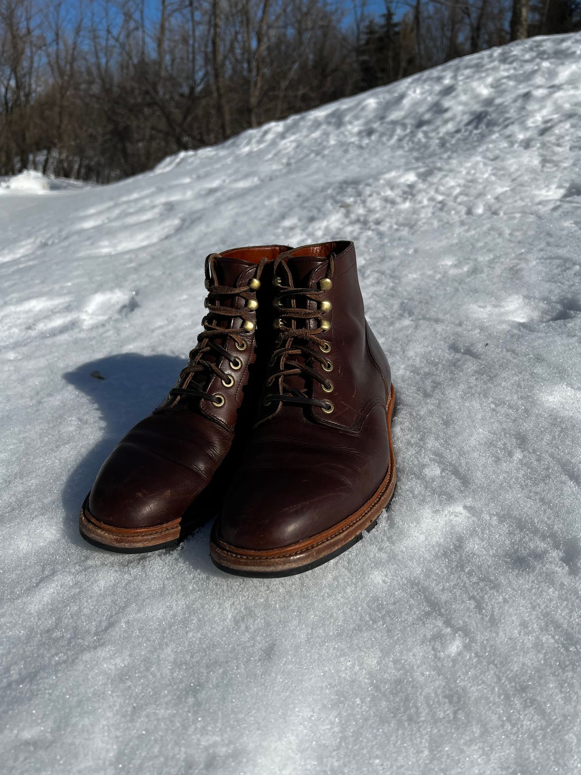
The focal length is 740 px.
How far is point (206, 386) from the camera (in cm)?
75.8
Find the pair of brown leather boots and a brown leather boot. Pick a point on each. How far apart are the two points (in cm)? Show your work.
Pair of brown leather boots: at (261, 423), depth ≈ 72.3 cm
Brown leather boot: at (312, 428), depth ≈ 70.6 cm
Difference in the image plane ≈ 5.0 cm
Depth difference = 72.3 - 70.6 = 1.7 cm
Distance = √(difference in the image plane² + depth difference²) = √(5.0² + 1.7²) = 5.3 cm
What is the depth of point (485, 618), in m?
0.594
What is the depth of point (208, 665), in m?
0.578
